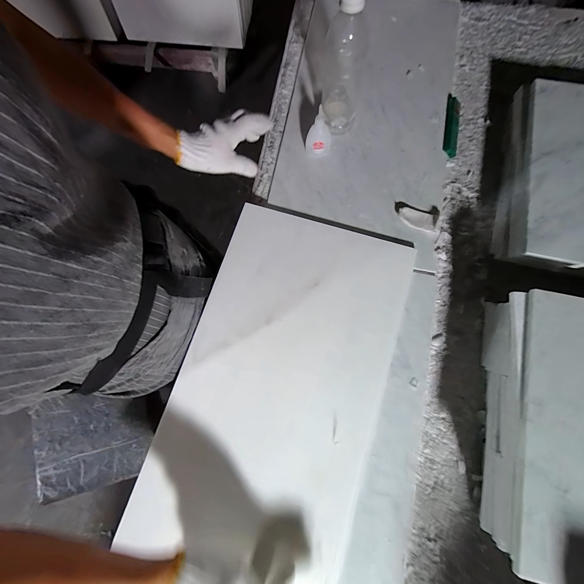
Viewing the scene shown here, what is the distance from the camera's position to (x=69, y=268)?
0.173 m

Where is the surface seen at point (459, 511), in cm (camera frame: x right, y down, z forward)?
(24.1, 31.7, 39.7)

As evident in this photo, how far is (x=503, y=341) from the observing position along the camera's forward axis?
1.279ft

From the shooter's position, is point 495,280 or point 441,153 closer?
point 495,280

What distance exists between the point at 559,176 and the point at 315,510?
1.979 ft

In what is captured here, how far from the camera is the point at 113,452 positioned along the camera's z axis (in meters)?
0.571

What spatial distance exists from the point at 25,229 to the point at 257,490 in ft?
1.307

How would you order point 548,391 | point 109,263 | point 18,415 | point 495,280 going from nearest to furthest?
1. point 109,263
2. point 548,391
3. point 495,280
4. point 18,415

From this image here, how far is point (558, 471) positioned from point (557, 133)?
1.552 feet

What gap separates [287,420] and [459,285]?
0.360m

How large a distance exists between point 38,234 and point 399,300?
1.426ft

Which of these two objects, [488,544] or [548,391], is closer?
[548,391]

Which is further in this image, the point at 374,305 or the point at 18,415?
the point at 18,415

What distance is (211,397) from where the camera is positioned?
0.425 metres

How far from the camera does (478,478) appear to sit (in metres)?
0.402

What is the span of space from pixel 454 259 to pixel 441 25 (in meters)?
0.538

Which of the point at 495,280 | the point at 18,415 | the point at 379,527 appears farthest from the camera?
the point at 18,415

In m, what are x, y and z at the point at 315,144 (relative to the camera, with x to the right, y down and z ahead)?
(0.042, -0.262, 0.491)

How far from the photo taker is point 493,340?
1.339 ft

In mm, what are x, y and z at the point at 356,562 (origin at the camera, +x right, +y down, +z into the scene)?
(87, 367, 374)

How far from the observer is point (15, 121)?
0.144m

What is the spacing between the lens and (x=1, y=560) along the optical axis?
243 mm

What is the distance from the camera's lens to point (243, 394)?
1.414 feet
